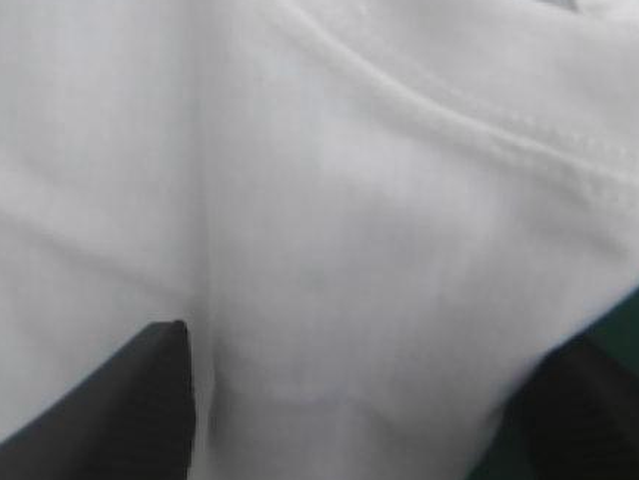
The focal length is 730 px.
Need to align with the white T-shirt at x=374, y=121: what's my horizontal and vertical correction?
right 0.1in, then up 1.7in
